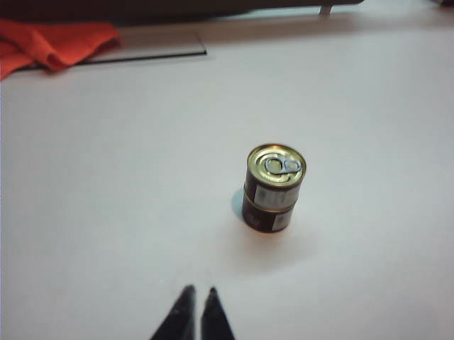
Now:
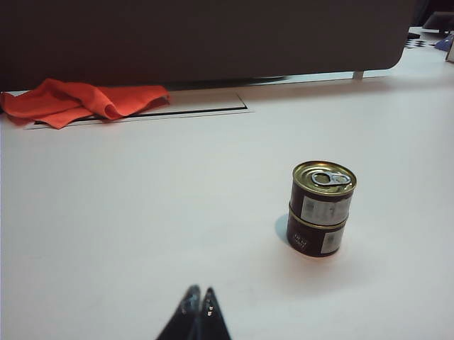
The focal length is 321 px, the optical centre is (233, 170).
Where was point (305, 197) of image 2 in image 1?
[258, 186]
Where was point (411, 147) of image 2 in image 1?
[367, 106]
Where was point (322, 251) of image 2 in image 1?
[273, 229]
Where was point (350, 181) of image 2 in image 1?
[300, 168]
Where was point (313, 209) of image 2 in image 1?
[265, 197]
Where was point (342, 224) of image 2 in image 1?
[291, 207]
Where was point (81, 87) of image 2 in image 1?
[16, 29]
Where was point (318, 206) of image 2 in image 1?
[270, 194]
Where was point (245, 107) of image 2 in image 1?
[204, 52]
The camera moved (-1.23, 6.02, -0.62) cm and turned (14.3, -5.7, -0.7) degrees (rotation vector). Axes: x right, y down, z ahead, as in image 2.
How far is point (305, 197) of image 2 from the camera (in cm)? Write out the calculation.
In image 1: (258, 186)
Lens distortion: small
Without the rotation = (258, 186) rotated by (-14.3, 5.7, 0.7) degrees = (292, 270)
Shift in y = 270 − 197 = 73 px
Pixels from centre = 270 − 170 = 100 px
Depth = (focal length × move down − pixels from centre × move ahead) ÷ shift = (321 × 6.02 − 100 × (-0.62)) ÷ 73 = (1932.42 − (-62)) ÷ 73 = 1994.42 ÷ 73 = 27.3 cm
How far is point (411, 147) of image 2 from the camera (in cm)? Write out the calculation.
In image 1: (367, 106)
Lens distortion: small
Without the rotation = (367, 106) rotated by (-14.3, 5.7, 0.7) degrees = (404, 188)
Shift in y = 188 − 147 = 41 px
Pixels from centre = 188 − 170 = 18 px
Depth = (focal length × move down − pixels from centre × move ahead) ÷ shift = (321 × 6.02 − 18 × (-0.62)) ÷ 41 = (1932.42 − (-11.16)) ÷ 41 = 1943.58 ÷ 41 = 47.4 cm
